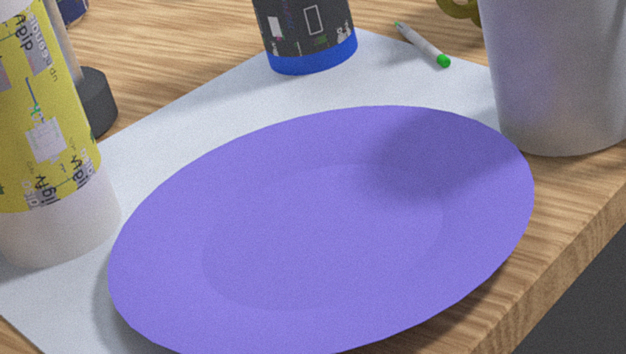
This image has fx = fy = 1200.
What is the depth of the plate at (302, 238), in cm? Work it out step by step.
Physical size ≈ 23.4 cm
Opposite edges: (111, 296), (530, 171)
Size in pixels = √((530 − 111)² + (296 − 171)²) = 437 px
Depth = focal length × physical size ÷ size in pixels = 1200 × 23.4 ÷ 437 = 64.3 cm
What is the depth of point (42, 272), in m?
0.700
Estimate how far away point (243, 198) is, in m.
0.710
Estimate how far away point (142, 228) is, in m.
0.690
